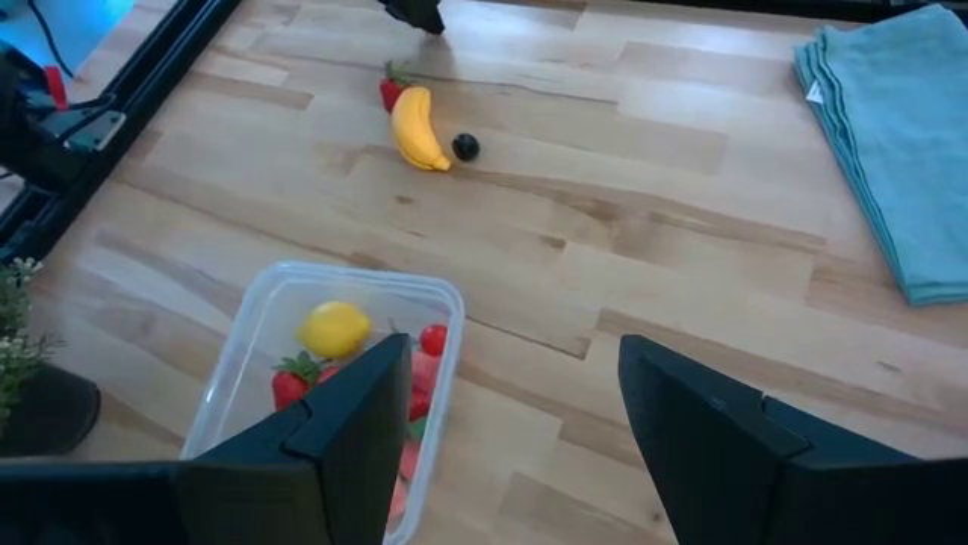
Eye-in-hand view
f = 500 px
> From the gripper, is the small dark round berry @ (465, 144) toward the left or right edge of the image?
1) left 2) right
1) left
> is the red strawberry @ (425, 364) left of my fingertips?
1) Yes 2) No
1) Yes
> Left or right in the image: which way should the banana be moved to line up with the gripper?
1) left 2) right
2) right
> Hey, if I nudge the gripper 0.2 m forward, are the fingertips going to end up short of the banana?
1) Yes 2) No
1) Yes
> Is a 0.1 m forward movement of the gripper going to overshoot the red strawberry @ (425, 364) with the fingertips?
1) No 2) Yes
1) No
